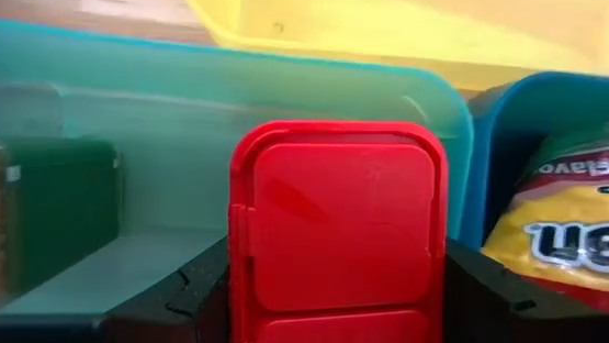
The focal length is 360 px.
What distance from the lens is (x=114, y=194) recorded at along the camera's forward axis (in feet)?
0.490

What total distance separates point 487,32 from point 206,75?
0.127m

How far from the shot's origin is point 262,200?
6.8cm

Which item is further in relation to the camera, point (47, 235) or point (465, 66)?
point (465, 66)

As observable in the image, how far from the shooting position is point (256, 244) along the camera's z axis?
6.9 centimetres

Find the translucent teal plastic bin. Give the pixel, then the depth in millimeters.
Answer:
(272, 97), 157 millimeters

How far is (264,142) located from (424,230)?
0.037 metres

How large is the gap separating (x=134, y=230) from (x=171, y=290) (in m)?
0.105

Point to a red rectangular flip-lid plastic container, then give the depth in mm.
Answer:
(337, 244), 71 mm

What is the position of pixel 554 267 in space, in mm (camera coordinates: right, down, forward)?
(66, 25, 94)

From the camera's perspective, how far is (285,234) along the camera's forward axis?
2.72 inches

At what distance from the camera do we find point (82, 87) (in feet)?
0.492

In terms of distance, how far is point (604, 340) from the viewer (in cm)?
4.3

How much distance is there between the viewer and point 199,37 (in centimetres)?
15.3

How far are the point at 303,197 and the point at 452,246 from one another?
4.2 centimetres

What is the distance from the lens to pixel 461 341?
2.92 inches

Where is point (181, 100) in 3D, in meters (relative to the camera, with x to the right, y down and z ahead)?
(-0.054, -0.031, 0.154)

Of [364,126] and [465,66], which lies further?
[465,66]

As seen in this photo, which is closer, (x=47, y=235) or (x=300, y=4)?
(x=47, y=235)
